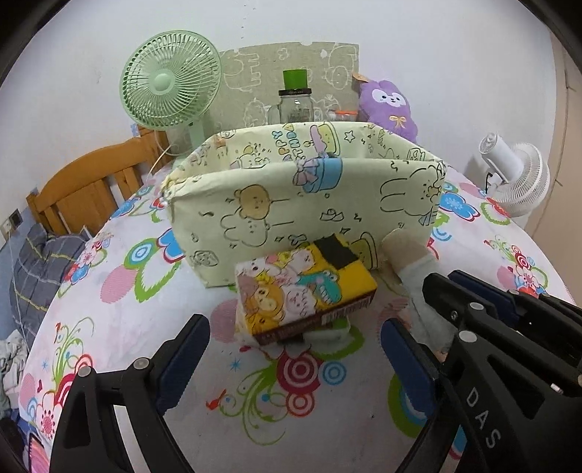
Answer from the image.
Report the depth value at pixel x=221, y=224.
About 14.0 centimetres.
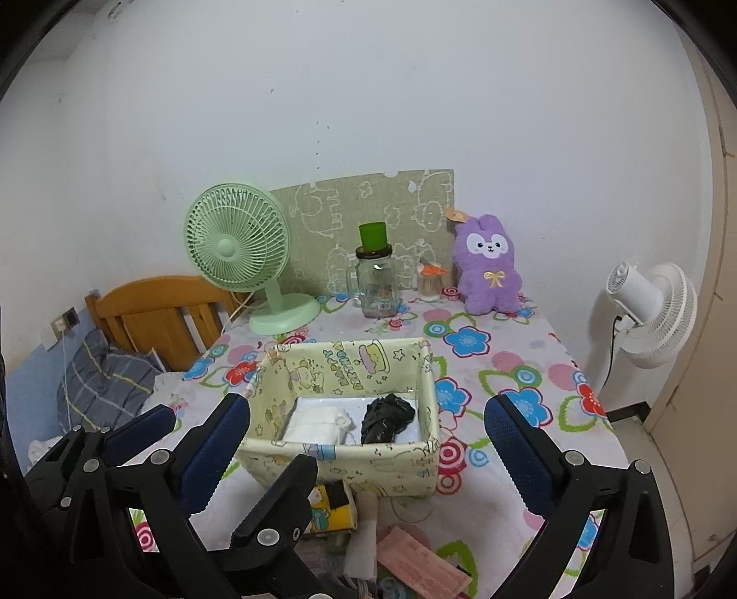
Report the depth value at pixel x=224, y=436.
About 8.6 centimetres.
